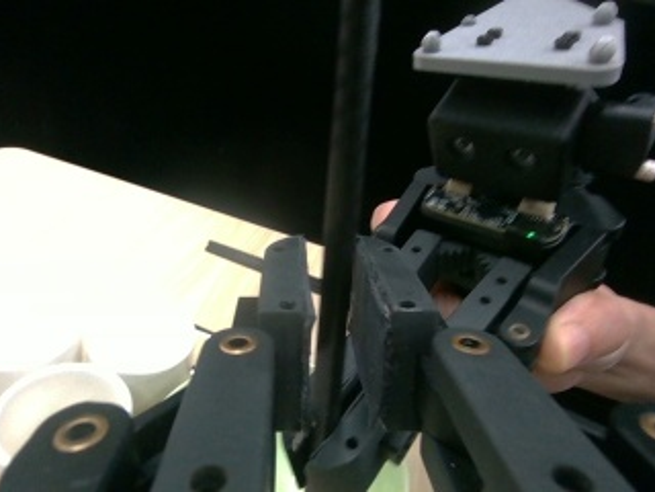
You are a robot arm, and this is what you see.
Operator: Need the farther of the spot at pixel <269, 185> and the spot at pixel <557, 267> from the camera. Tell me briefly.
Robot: The spot at pixel <269, 185>.
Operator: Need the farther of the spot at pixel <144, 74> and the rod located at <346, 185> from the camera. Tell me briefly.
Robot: The spot at pixel <144, 74>.
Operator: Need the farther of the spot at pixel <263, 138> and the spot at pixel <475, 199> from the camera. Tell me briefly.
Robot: The spot at pixel <263, 138>.
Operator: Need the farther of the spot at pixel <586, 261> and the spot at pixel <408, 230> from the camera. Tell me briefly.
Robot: The spot at pixel <408, 230>.
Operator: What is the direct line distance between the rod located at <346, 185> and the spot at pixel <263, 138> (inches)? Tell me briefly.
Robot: Close to 42.8 inches.
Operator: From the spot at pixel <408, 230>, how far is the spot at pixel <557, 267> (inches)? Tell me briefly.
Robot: Looks like 2.0 inches.
